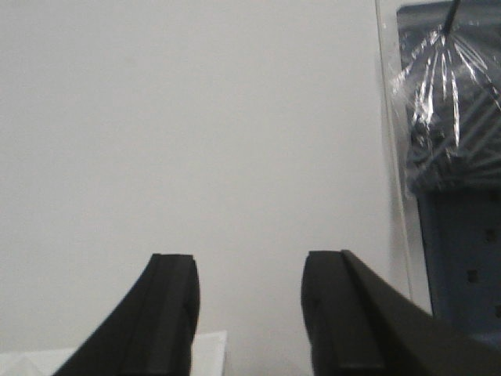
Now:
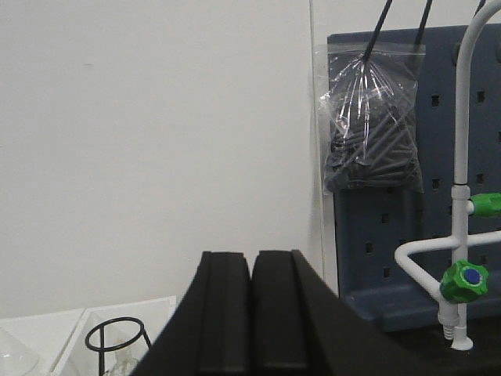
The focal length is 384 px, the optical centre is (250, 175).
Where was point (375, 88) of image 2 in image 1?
[462, 64]
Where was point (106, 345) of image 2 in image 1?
out of view
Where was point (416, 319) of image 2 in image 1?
out of view
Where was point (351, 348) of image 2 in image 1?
on the gripper
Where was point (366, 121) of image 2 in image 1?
[455, 102]
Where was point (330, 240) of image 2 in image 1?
[418, 265]
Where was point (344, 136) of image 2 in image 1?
[428, 122]
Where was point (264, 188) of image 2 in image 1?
[327, 199]
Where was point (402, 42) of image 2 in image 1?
[492, 6]
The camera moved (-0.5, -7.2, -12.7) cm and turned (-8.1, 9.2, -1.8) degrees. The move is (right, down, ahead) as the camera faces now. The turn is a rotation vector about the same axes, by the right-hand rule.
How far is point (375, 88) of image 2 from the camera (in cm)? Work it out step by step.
Match in image 1: (462, 64)
Lens distortion: small
With the camera's turn undone = (462, 64) rotated by (8.1, -9.2, 1.8) degrees = (400, 19)
Disparity in y = 19 − 88 = -69 px
Pixels from centre = 19 − 175 = -156 px
Depth = (focal length × move down − pixels from centre × move ahead) / disparity = (384 × (-7.2) − (-156) × (-12.7)) / (-69) = (-2764.8 − 1981.2) / (-69) = -4746 / (-69) = 68.8 cm
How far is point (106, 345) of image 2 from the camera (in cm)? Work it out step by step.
Match in image 1: out of view, so can't triangulate
Depth by eye ≈ 58.9 cm
